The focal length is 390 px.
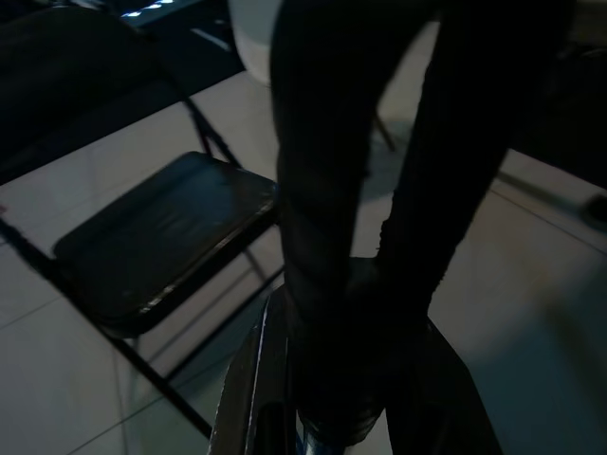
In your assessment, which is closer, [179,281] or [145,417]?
[179,281]

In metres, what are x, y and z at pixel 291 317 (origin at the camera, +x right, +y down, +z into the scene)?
(-0.002, 0.017, 0.068)

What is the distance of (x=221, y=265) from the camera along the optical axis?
0.613m

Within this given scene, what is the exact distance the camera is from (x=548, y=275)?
829mm

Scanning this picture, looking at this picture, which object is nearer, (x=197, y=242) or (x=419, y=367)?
(x=419, y=367)

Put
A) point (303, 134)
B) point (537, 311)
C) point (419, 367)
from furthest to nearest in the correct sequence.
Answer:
point (537, 311), point (419, 367), point (303, 134)

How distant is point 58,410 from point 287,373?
1.074 m

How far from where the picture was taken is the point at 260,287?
3.266ft

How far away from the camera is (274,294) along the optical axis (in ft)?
0.290

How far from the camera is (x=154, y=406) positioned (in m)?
0.837

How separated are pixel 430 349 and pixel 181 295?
0.546m

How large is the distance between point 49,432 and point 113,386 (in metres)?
0.151

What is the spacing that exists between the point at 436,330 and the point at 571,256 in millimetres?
948

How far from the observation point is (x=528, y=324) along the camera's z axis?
778mm

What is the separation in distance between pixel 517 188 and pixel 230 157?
75.4cm

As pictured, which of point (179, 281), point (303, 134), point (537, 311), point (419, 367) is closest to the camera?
point (303, 134)

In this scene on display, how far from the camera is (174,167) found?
0.849 m

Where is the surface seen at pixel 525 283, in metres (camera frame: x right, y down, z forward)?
(0.479, 0.130, 0.829)

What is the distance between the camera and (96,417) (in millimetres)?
851

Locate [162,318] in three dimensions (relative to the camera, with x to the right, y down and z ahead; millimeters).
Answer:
(-209, 141, 566)

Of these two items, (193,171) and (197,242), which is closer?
(197,242)

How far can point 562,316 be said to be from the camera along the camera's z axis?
2.540 feet

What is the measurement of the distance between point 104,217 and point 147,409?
0.427 metres
